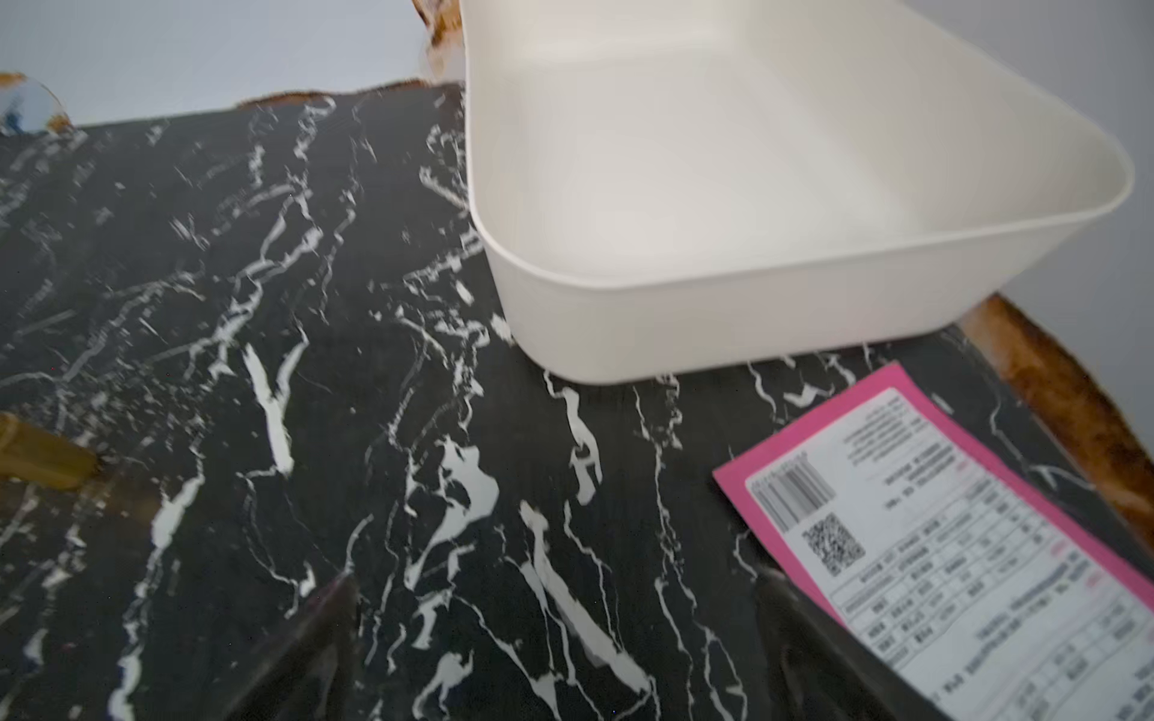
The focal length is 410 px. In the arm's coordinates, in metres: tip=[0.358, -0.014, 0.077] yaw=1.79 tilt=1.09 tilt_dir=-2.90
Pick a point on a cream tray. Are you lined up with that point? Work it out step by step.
Cream tray: pixel (717, 323)
Where the gripper would land if lowered vertically: (567, 624)
Error right in the picture ~ 0.060 m
Error up in the picture ~ 0.091 m
Picture right, in the arm's axes = (cos(yaw), sin(yaw)) = (cos(1.79), sin(1.79)) = (-0.217, 0.976)
Picture up, in the arm's axes = (-sin(yaw), cos(yaw)) = (-0.976, -0.217)
Move = error right * picture right + error up * picture up = 0.060 * (-0.217, 0.976) + 0.091 * (-0.976, -0.217) = (-0.102, 0.039) m
Goal = tip + move = (0.358, -0.014) + (-0.102, 0.039) = (0.256, 0.025) m
Length of the move = sqrt((-0.102)**2 + 0.039**2) = 0.109 m
Lined up (within 0.02 m)? 0.109 >= 0.02, so no
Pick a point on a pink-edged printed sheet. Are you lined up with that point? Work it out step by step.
Pink-edged printed sheet: pixel (937, 536)
Where the gripper would land if lowered vertically: (567, 624)
Error right in the picture ~ 0.146 m
Error up in the picture ~ 0.029 m
Picture right, in the arm's axes = (cos(yaw), sin(yaw)) = (cos(1.79), sin(1.79)) = (-0.217, 0.976)
Picture up, in the arm's axes = (-sin(yaw), cos(yaw)) = (-0.976, -0.217)
Move = error right * picture right + error up * picture up = 0.146 * (-0.217, 0.976) + 0.029 * (-0.976, -0.217) = (-0.060, 0.136) m
Goal = tip + move = (0.358, -0.014) + (-0.060, 0.136) = (0.298, 0.122) m
Length of the move = sqrt((-0.060)**2 + 0.136**2) = 0.149 m
Lined up (within 0.02 m)? 0.149 >= 0.02, so no
